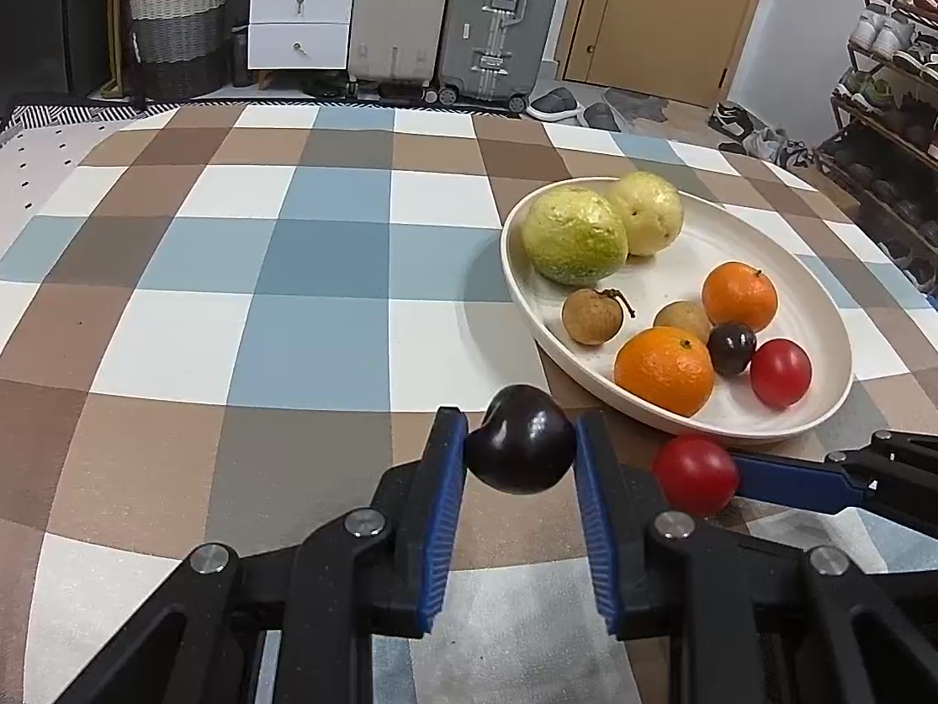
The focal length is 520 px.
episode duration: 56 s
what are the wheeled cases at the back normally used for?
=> Carrying luggage when travelling
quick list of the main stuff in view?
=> Gripper, fruit, plate, checked cloth, suitcases, shoes
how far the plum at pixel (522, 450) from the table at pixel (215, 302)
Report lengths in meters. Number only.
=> 0.194
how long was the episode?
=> The episode lasted 56 s.
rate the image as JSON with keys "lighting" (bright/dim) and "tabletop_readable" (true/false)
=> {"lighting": "bright", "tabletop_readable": true}
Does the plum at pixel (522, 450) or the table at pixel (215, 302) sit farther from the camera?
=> table
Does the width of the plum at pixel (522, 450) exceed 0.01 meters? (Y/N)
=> Y
